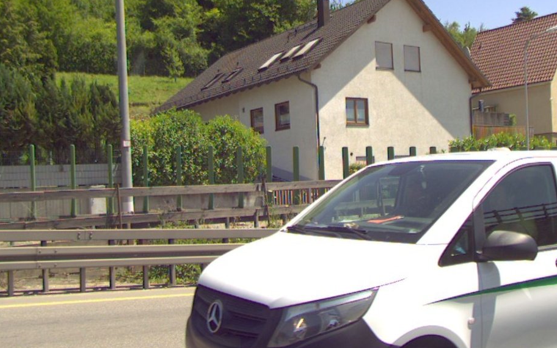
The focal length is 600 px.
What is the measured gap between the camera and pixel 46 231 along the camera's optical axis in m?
8.78

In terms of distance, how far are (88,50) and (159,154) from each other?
37.9 meters

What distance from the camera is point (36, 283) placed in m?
9.16

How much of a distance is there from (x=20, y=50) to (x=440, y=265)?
1096 inches

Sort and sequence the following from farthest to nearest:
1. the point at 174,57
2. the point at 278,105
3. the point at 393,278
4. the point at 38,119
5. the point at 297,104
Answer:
the point at 174,57 → the point at 278,105 → the point at 297,104 → the point at 38,119 → the point at 393,278

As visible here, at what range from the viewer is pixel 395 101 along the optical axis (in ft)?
101

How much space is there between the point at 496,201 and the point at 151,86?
154 feet

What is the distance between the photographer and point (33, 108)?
17488mm

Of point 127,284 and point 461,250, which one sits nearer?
point 461,250

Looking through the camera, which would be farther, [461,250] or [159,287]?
[159,287]

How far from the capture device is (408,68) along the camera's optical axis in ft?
103

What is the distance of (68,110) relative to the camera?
17.5 meters

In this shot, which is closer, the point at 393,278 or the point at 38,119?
the point at 393,278

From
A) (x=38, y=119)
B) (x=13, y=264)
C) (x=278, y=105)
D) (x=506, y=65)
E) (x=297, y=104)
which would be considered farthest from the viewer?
(x=506, y=65)

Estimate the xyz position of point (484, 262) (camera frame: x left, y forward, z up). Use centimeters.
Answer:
(-135, 397, -56)

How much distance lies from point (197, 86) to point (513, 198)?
32.8m

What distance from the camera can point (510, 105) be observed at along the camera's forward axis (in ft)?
144

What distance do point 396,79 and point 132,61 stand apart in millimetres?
31604

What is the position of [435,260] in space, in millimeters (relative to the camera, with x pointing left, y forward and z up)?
(-1084, 4164, -575)

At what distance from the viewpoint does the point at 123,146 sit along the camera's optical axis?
1846 centimetres

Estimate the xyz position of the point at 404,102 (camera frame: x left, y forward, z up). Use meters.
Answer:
(-6.44, 31.20, 3.51)

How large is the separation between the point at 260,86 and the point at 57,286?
2269cm

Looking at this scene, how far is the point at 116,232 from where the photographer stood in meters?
9.34
